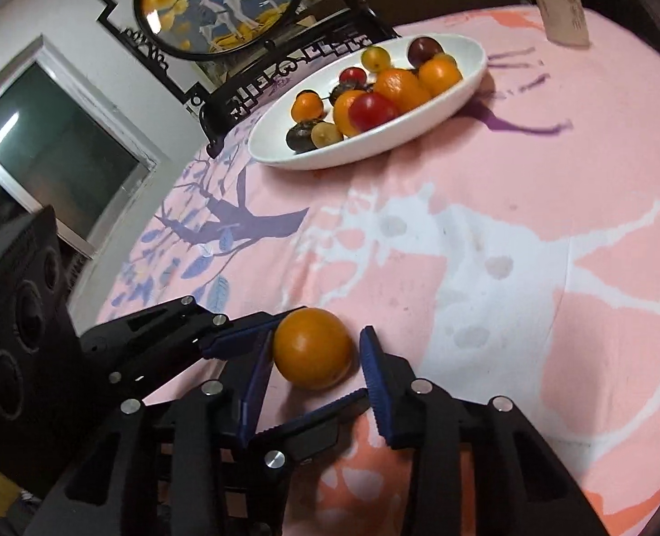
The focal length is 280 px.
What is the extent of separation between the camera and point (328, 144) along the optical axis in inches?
7.87

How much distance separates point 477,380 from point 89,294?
139.8 cm

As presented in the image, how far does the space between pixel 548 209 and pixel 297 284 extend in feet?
0.49

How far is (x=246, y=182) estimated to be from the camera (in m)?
0.28

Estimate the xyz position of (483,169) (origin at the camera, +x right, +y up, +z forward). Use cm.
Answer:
(9.2, 5.8, 14.1)

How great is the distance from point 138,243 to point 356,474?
1.697 ft

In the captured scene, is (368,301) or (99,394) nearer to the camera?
(99,394)

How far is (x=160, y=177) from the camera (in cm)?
113.2

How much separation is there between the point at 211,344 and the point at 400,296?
93 mm

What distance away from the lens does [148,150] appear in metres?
1.07

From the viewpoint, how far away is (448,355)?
4.08 inches

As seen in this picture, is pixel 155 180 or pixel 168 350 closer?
pixel 168 350

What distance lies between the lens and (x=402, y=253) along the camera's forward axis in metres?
0.14

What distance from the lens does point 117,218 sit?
3.406ft

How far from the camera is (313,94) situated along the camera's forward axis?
10.01 inches

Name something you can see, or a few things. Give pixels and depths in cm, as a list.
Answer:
- orange [314, 347]: 10.7 cm
- bowl [410, 122]: 14.6 cm

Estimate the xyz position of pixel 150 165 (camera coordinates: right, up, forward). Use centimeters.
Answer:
(-90.1, 51.7, 112.8)

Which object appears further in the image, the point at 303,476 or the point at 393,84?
the point at 393,84
